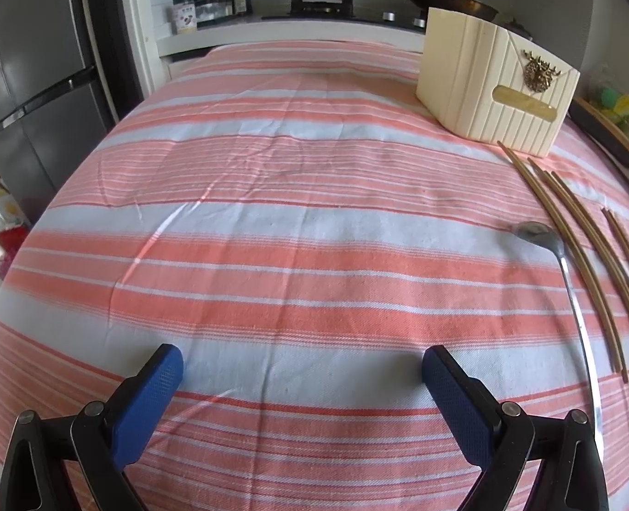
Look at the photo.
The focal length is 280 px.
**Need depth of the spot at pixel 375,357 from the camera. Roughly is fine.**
around 11cm

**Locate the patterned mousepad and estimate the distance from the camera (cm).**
no patterned mousepad visible

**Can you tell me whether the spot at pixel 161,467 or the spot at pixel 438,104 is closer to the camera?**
the spot at pixel 161,467

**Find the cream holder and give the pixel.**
488,97

